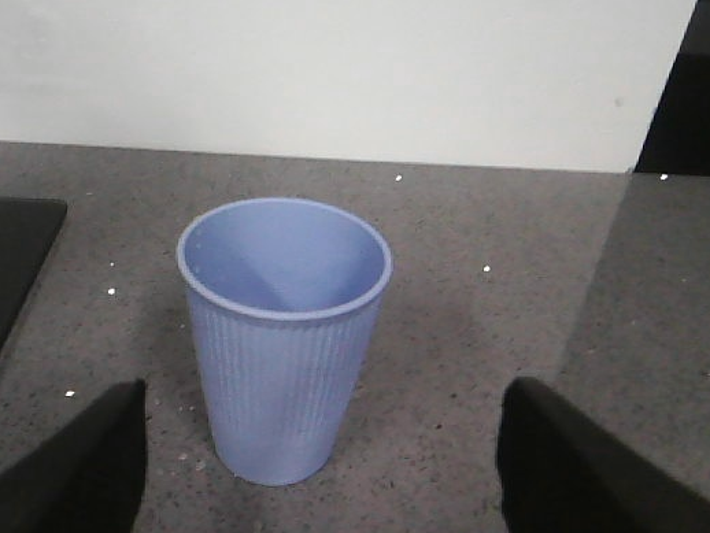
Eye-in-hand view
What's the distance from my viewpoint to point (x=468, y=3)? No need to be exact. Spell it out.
five hundred eighteen millimetres

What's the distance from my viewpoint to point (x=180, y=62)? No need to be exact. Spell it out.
five hundred eleven millimetres

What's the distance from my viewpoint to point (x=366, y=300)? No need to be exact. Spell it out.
two hundred thirty-five millimetres

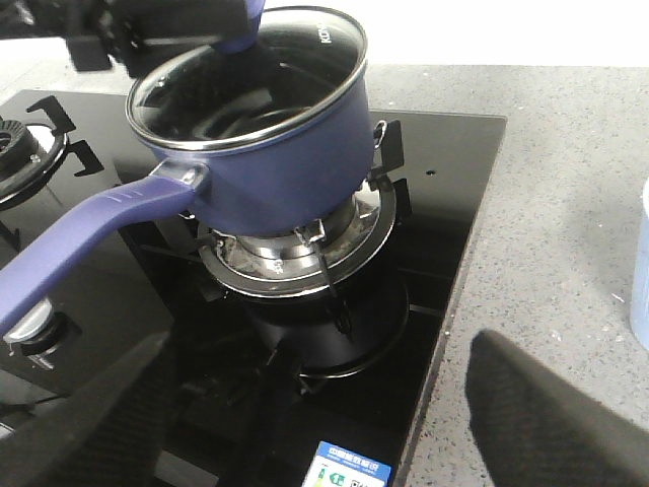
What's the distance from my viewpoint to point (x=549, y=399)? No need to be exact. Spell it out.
eighty-four millimetres

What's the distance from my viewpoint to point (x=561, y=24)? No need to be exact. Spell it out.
five hundred four millimetres

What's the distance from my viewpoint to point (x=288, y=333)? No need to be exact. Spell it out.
three hundred sixty-two millimetres

